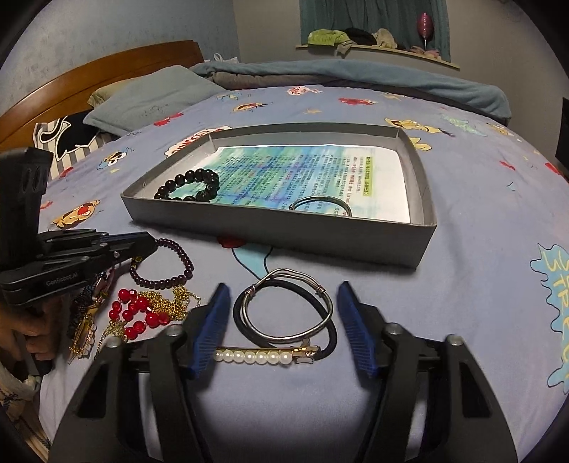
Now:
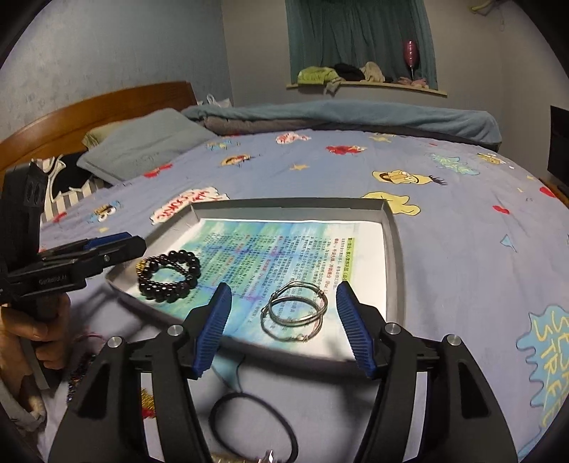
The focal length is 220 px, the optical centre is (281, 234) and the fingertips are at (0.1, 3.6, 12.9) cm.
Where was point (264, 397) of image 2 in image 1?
[296, 283]
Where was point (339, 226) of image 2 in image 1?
[356, 149]
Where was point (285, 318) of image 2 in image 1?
[313, 212]
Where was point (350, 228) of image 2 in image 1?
[367, 150]
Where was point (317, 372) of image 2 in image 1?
[350, 255]
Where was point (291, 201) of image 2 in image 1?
[310, 125]
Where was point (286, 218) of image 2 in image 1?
[306, 142]
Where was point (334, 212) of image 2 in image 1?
[351, 137]
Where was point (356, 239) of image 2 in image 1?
[373, 158]
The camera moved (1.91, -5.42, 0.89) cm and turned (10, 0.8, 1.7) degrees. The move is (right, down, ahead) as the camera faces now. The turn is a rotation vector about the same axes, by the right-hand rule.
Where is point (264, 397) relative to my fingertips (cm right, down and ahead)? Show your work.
In image 1: (296, 283)
Lens distortion: too large to triangulate
Estimated depth ≈ 11.2 cm
Right of the camera ≈ -1.1 cm
Down from the camera ≈ 10.5 cm
From the fingertips = (right, down, depth) − fingertips = (-1.1, 10.5, 11.2) − (0.1, 3.6, 12.9) = (-1.2, 6.9, -1.7) cm
Between the fingers? no
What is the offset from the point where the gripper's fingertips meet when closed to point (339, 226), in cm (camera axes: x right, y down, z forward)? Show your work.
In image 1: (356, 149)
Lens distortion: too large to triangulate
Estimated depth ≈ 25.5 cm
Right of the camera ≈ 6.9 cm
Down from the camera ≈ -0.9 cm
From the fingertips = (right, down, depth) − fingertips = (6.9, -0.9, 25.5) − (0.1, 3.6, 12.9) = (6.8, -4.5, 12.6) cm
Between the fingers? no
